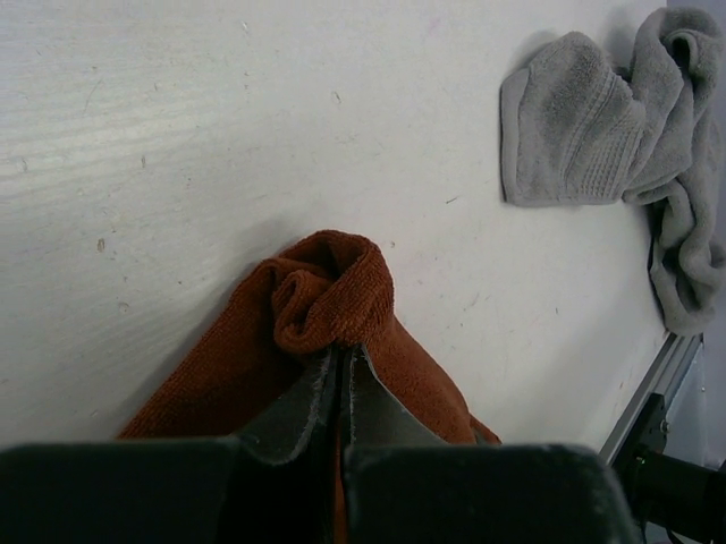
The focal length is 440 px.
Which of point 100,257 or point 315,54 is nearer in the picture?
point 100,257

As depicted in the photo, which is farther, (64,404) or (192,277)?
(192,277)

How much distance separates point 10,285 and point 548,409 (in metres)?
0.32

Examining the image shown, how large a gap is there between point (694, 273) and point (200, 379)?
48.7 centimetres

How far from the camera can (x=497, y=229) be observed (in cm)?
25.8

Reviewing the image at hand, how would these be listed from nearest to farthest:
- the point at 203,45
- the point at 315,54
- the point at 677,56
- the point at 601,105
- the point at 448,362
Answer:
the point at 203,45 → the point at 315,54 → the point at 448,362 → the point at 601,105 → the point at 677,56

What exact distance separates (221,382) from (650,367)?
1.624 feet

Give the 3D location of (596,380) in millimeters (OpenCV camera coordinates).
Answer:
(193, 90, 376)

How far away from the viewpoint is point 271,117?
0.511 ft

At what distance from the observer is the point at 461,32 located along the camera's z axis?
224mm

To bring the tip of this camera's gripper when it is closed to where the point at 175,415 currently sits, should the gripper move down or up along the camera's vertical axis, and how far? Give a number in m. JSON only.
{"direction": "down", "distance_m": 0.018}

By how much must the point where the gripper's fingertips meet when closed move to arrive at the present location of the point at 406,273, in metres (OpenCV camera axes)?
(0.025, -0.025, 0.060)

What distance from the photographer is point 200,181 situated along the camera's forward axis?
140mm

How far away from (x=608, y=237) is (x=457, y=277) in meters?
0.21

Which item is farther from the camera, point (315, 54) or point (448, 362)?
point (448, 362)

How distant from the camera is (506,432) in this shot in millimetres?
280

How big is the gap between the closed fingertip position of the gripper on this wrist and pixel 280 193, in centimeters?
6.1

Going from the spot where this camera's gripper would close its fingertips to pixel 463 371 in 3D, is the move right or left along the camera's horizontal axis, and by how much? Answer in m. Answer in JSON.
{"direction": "right", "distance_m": 0.059}

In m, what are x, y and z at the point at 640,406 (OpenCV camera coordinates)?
(0.280, 0.136, 0.454)

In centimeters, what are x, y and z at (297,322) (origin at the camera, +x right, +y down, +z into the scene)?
(-2.3, 1.5, 14.1)

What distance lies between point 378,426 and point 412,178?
14.7cm

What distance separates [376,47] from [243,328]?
0.13 m

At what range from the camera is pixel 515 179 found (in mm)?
259

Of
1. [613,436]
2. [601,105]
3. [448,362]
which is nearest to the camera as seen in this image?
[448,362]

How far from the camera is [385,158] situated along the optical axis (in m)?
0.19

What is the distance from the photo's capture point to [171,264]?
13.6 cm

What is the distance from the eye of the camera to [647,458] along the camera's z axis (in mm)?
416
